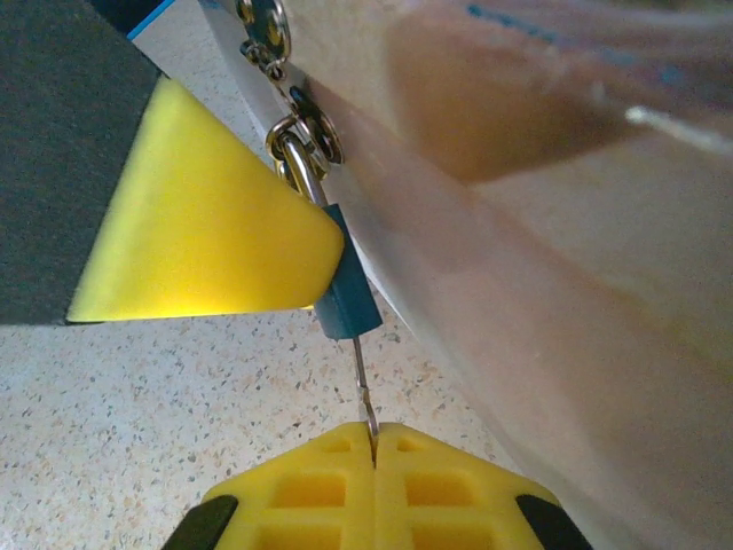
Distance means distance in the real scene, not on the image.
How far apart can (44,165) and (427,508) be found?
6.4cm

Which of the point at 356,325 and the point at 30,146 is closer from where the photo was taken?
the point at 30,146

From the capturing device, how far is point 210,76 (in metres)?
0.37

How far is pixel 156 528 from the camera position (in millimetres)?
168

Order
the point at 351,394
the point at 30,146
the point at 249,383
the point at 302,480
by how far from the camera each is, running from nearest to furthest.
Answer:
the point at 30,146
the point at 302,480
the point at 351,394
the point at 249,383

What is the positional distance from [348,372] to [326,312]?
8.7 cm

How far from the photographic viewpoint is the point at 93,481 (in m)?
0.19

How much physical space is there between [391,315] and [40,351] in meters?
0.23

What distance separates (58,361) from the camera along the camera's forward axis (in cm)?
25.2

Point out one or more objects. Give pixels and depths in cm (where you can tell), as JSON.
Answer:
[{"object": "key", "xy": [362, 384]}, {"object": "padlock", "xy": [344, 300], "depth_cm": 8.3}]

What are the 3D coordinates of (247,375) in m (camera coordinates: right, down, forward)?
(-0.050, 0.040, 0.188)

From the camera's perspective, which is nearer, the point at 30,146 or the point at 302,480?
the point at 30,146

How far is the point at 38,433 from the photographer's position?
227mm

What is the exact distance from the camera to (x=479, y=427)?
0.14 meters

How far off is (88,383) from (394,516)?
0.23 metres

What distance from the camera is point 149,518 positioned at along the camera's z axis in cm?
17.2

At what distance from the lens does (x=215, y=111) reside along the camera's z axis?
13.09 inches

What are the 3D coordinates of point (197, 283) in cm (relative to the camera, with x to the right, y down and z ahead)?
(-2.4, 0.1, 6.3)
